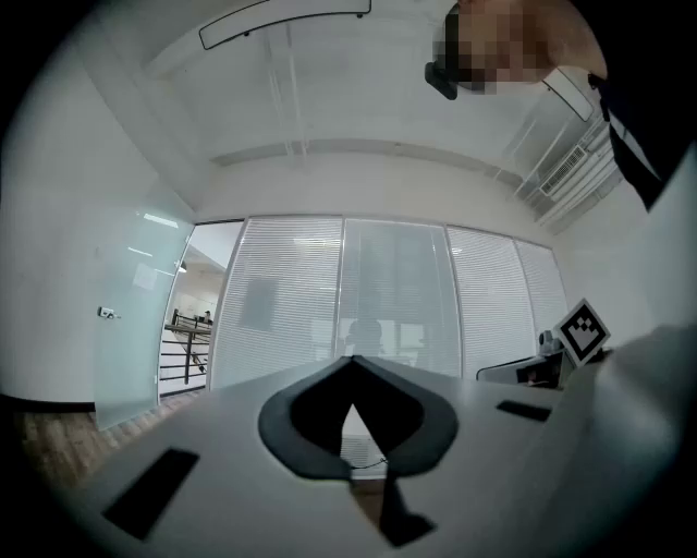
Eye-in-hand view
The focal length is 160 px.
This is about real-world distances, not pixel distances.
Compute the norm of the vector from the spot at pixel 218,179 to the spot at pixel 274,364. 1.95m
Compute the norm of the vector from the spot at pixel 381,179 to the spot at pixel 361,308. 1.22m
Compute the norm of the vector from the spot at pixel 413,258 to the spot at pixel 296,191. 1.16m
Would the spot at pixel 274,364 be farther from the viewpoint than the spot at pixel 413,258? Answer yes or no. no
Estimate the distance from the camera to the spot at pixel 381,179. 1.41m
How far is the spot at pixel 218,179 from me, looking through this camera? 1.35m
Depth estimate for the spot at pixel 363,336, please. 1.04m
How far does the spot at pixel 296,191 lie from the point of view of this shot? 1.34m
